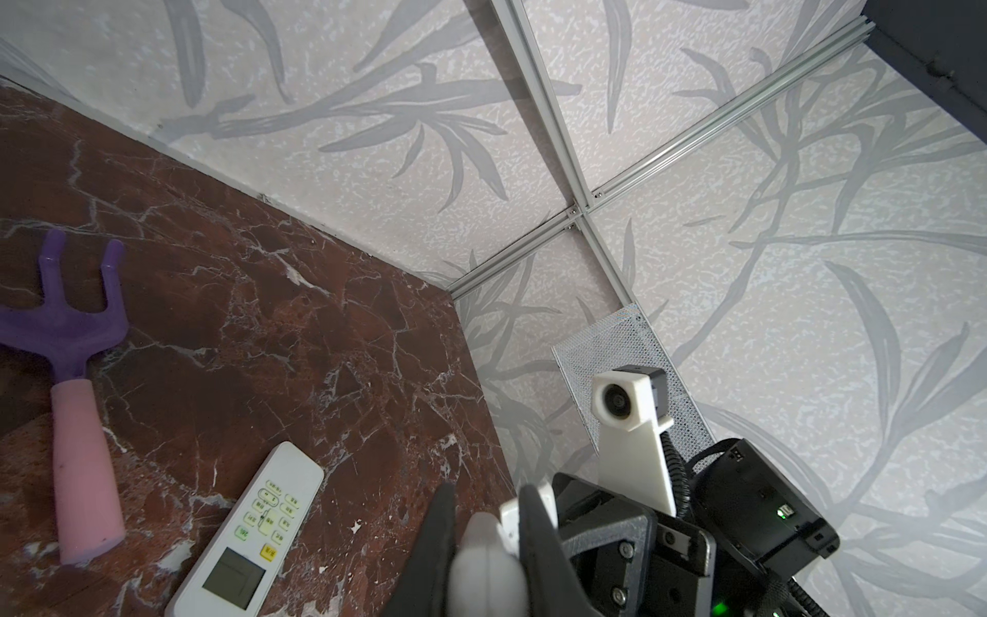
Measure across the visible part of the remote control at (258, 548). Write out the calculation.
Actual size: about 5.5 cm
Endpoints: (222, 524), (281, 564)
Size in pixels = sqrt((281 - 222)^2 + (564 - 524)^2) = 71 px
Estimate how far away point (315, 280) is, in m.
0.483
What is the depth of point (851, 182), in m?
0.613
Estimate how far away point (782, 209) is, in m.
0.650
